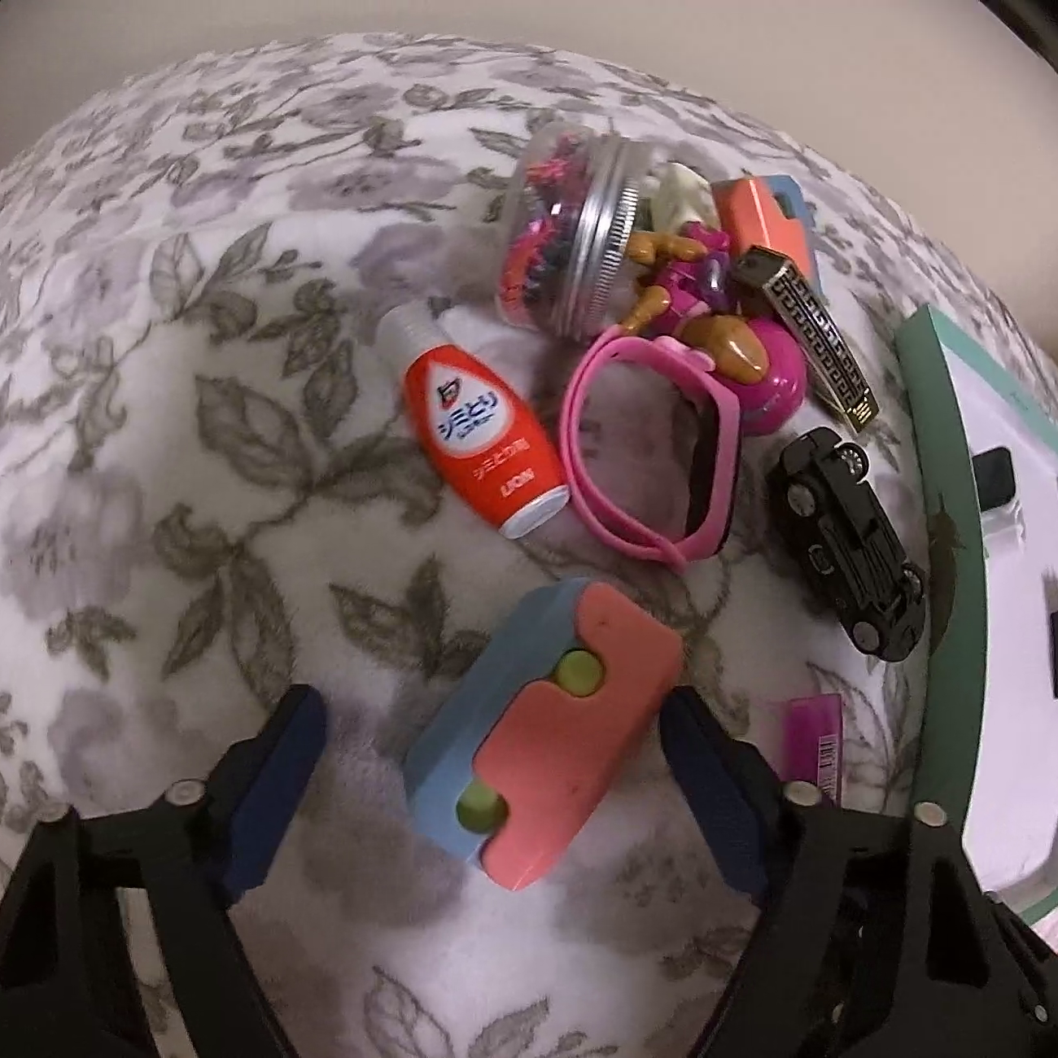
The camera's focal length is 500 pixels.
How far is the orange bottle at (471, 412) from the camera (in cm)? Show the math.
Physical span ~ 2.7 cm
Opposite edges: (424, 448), (508, 386)
Span in the image = sqrt((508 - 424)**2 + (448 - 386)**2) = 104 px
Distance = focal length * physical span / span in the image = 500 * 2.7 / 104 = 13.0 cm
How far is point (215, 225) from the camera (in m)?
0.16
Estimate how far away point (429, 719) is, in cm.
12.0
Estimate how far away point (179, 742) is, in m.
0.11
